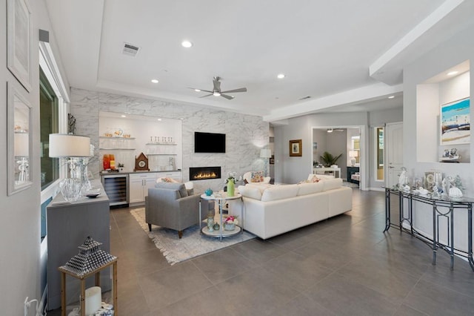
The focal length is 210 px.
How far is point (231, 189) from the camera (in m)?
3.537
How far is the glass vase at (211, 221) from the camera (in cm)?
361.3
